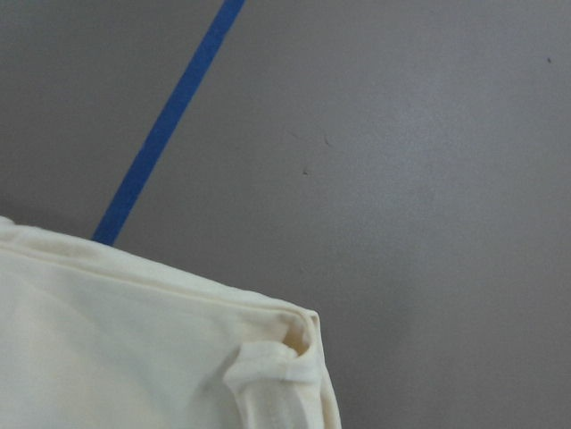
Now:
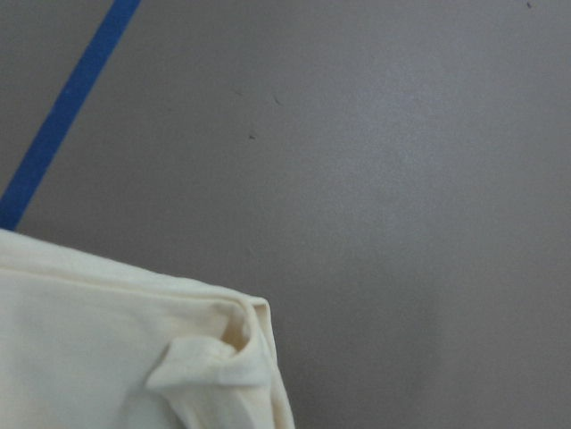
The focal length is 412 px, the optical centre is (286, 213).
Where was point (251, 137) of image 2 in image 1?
[304, 173]
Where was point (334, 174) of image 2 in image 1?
[374, 207]
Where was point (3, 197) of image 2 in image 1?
[103, 218]
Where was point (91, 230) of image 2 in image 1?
[173, 247]
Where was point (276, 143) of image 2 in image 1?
[325, 178]
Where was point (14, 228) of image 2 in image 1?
[112, 244]
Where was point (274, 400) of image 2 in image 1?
[323, 396]
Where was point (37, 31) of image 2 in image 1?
[131, 80]
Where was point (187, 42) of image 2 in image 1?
[253, 91]
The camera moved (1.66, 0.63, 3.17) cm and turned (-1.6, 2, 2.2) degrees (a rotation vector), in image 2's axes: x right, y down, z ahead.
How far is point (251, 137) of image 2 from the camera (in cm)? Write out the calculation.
Same point in image 1: (304, 173)
Lens distortion: small
With the camera's turn undone = (304, 173) rotated by (1.6, -2, -2.2) degrees = (288, 161)
Parallax in x = 288 - 251 = 37 px
Pixels from centre = 288 - 286 = 2 px
Depth = (focal length * move right - pixels from centre * move ahead) / parallax = (412 * 1.66 - 2 * 3.17) / 37 = (683.92 - 6.34) / 37 = 677.58 / 37 = 18.3 cm
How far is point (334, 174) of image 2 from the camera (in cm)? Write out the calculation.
Same point in image 1: (374, 207)
Lens distortion: small
With the camera's turn undone = (374, 207) rotated by (1.6, -2, -2.2) degrees = (359, 192)
Parallax in x = 359 - 334 = 25 px
Pixels from centre = 359 - 286 = 73 px
Depth = (focal length * move right - pixels from centre * move ahead) / parallax = (412 * 1.66 - 73 * 3.17) / 25 = (683.92 - 231.41) / 25 = 452.51 / 25 = 18.1 cm
